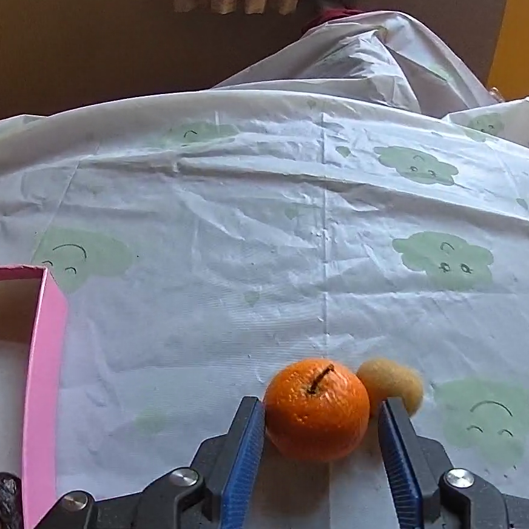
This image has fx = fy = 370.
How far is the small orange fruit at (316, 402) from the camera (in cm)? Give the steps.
Real size ≈ 3.6 cm
Edge pixels: (316, 358), (316, 460)
Size in pixels = 460 - 358 = 102 px
Distance from the camera = focal length · real size / size in pixels = 370 · 3.6 / 102 = 13.1 cm
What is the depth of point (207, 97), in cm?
25.0
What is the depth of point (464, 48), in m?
0.684
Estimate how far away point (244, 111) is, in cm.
25.5
